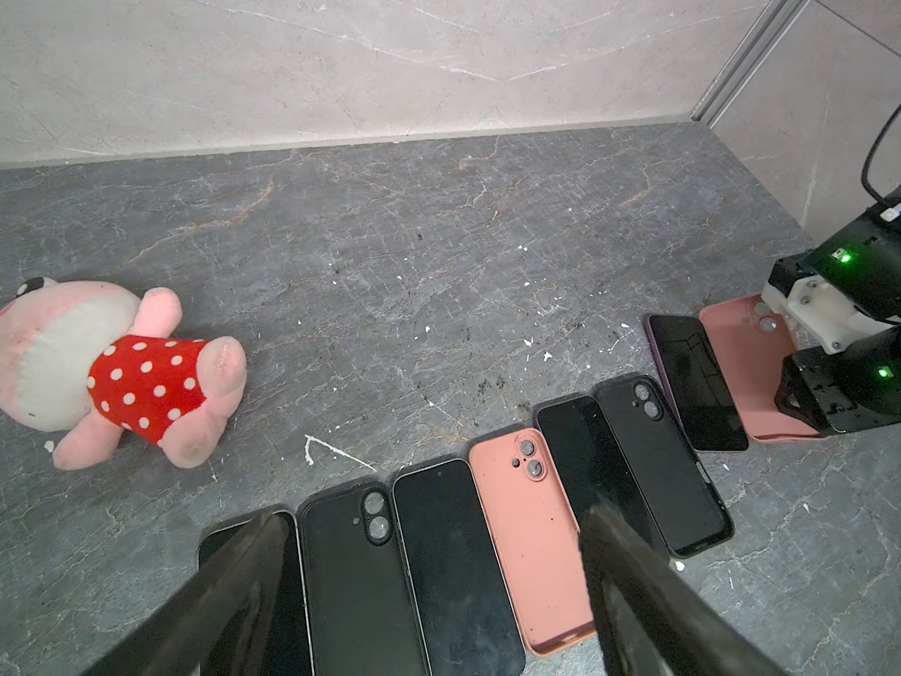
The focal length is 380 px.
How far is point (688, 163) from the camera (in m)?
0.623
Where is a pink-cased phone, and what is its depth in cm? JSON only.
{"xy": [526, 503], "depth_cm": 33.0}
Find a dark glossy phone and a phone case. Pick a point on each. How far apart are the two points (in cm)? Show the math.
Dark glossy phone: at (458, 583), depth ≈ 29.5 cm
Phone case: at (364, 627), depth ≈ 27.4 cm
Difference across the image ≈ 7.2 cm
Depth difference = 29.5 - 27.4 = 2.1 cm
Total distance = sqrt(difference across the image^2 + depth difference^2) = sqrt(7.2^2 + 2.1^2) = 7.5 cm
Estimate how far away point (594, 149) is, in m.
0.609
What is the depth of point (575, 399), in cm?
38.4
